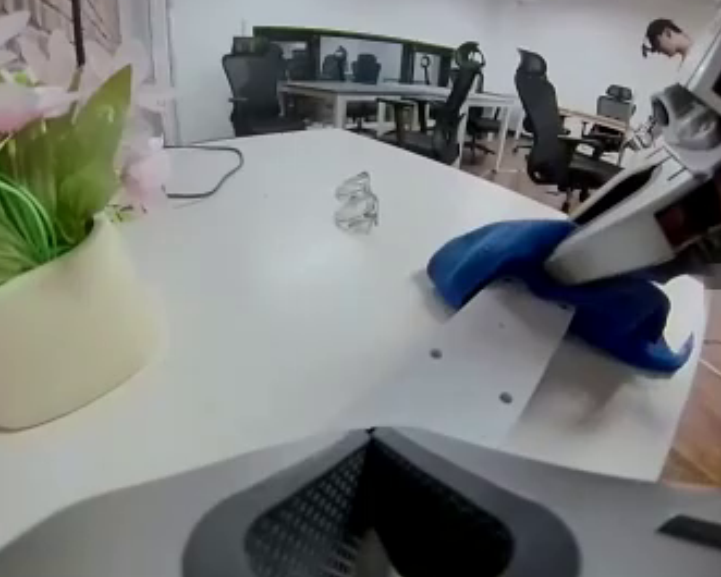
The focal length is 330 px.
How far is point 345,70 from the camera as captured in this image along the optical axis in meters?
3.385

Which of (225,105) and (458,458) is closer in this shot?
(458,458)

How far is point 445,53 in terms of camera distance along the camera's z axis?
3757mm

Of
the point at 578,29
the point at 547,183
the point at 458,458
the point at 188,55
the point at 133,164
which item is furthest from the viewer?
the point at 578,29

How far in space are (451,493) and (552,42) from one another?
5.612 m

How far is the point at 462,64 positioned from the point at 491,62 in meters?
3.368

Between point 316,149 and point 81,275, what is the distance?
1.690 feet

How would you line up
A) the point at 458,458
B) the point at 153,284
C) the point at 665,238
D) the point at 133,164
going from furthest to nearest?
the point at 153,284 → the point at 133,164 → the point at 665,238 → the point at 458,458

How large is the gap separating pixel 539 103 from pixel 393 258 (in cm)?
209.1

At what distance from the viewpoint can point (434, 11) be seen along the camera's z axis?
343.3cm

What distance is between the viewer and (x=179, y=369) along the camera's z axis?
17.3cm

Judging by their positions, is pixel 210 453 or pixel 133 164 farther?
pixel 133 164

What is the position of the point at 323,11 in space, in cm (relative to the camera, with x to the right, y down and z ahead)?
(-42.9, -308.6, 294.9)

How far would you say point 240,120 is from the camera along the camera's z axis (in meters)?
2.446

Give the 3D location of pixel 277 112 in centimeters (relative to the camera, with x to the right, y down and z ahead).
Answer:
(-73.6, -155.0, 261.0)

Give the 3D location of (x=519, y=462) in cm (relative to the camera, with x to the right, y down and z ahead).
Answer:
(4.2, 4.8, 7.9)

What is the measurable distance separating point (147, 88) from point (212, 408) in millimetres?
175

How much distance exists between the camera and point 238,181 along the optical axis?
417 mm

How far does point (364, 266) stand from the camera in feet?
0.876

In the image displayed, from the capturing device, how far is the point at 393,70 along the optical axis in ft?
11.806

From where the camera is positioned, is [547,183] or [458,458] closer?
[458,458]

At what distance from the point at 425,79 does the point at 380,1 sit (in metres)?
1.183

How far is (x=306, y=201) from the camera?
1.221ft
